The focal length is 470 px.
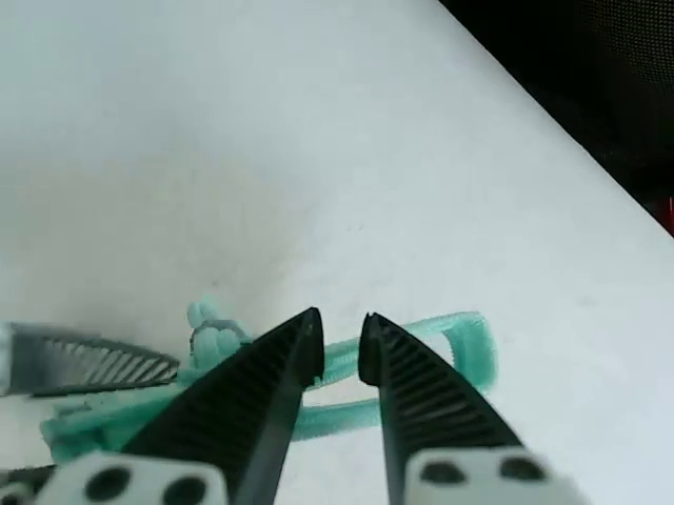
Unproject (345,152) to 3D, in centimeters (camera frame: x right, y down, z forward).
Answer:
(0.0, -7.7, 36.0)

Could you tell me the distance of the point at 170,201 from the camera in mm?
324

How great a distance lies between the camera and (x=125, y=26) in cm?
33.7

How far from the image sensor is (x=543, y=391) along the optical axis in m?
0.362

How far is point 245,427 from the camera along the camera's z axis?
0.289 ft

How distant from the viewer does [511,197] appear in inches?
15.20

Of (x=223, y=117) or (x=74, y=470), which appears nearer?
(x=74, y=470)

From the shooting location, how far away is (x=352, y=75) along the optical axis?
372 mm

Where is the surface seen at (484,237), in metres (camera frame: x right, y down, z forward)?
(0.110, -0.012, 0.375)

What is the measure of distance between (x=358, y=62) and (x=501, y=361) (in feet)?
0.841

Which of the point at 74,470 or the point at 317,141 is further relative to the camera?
the point at 317,141

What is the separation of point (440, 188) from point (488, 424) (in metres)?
0.298

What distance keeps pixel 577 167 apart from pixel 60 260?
1.308 feet

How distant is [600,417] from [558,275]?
11.4 cm

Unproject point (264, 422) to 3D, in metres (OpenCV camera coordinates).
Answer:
(-0.015, 0.032, 0.090)

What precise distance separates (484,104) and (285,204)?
0.621 ft

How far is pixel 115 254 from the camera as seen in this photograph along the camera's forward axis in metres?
0.308

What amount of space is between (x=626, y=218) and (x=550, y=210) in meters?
0.073

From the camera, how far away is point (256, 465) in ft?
0.277

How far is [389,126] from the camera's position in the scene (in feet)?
1.220
